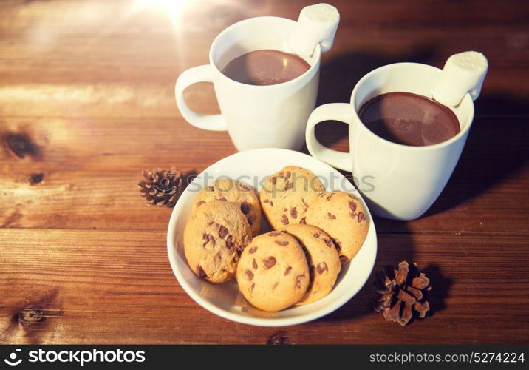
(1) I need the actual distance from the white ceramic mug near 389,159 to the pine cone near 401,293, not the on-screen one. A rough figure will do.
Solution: approximately 10 centimetres
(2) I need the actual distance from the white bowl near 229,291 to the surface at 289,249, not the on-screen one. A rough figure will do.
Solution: approximately 6 centimetres
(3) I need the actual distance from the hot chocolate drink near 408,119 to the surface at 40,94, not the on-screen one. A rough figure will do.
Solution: approximately 38 centimetres
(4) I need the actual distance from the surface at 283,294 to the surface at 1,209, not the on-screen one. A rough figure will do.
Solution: approximately 29 centimetres
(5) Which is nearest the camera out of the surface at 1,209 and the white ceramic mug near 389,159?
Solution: the white ceramic mug near 389,159
